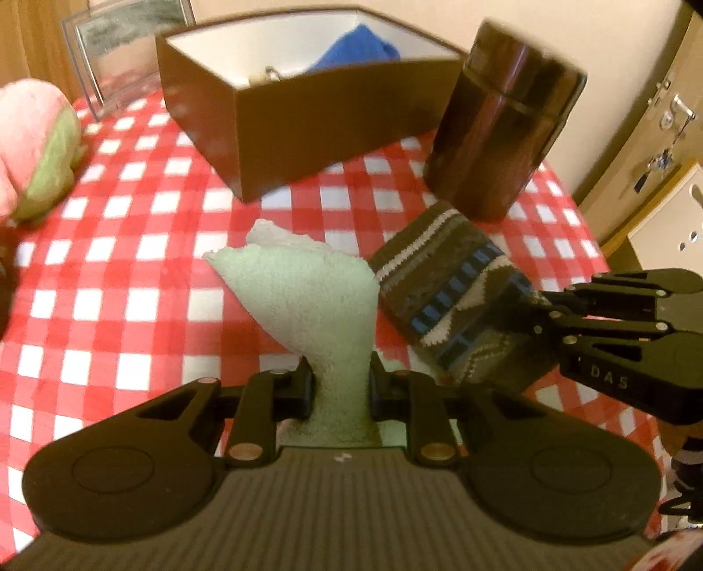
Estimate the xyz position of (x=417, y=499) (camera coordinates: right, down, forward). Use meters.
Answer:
(0.012, 0.037, 0.045)

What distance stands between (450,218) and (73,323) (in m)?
0.31

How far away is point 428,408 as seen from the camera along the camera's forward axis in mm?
76

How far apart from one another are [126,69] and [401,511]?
557 millimetres

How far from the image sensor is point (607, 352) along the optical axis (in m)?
0.11

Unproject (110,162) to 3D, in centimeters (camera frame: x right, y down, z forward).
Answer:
(-27.3, -13.6, 29.4)

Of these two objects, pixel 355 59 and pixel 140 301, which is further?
pixel 355 59

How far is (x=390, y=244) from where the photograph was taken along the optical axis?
24.0cm

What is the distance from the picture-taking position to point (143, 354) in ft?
0.66

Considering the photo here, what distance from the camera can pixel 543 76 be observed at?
18.2 centimetres

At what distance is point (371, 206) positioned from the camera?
0.31 metres

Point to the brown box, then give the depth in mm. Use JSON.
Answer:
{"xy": [307, 128], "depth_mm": 261}

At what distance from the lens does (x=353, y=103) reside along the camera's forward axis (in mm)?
271

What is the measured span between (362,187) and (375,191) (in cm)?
1.4

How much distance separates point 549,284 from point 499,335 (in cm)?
16.4

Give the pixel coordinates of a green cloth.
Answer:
(307, 286)

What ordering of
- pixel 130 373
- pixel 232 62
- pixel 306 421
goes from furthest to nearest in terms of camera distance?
pixel 232 62 → pixel 130 373 → pixel 306 421

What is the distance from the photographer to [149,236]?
252 millimetres

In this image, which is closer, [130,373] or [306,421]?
[306,421]
